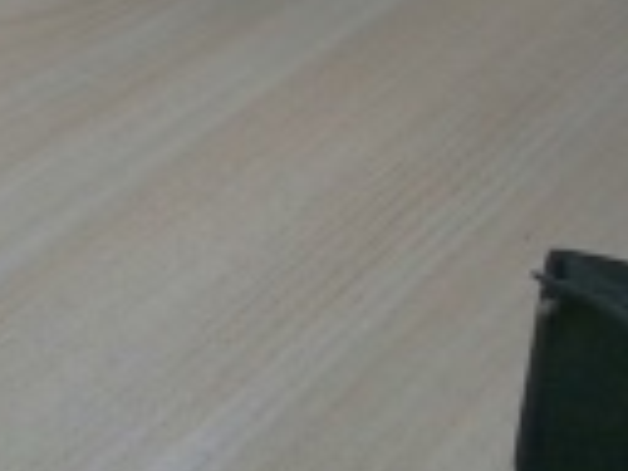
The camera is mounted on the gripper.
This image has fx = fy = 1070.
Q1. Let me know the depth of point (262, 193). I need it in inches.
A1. Roughly 8 in from the viewpoint.

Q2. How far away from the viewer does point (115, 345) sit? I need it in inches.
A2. Somewhere near 7 in.

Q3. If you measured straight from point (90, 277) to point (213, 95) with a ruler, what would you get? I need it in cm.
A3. My estimate is 6 cm.

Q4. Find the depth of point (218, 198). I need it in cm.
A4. Maybe 20 cm.

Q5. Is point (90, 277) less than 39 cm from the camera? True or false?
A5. true

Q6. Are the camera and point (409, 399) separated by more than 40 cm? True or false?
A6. false

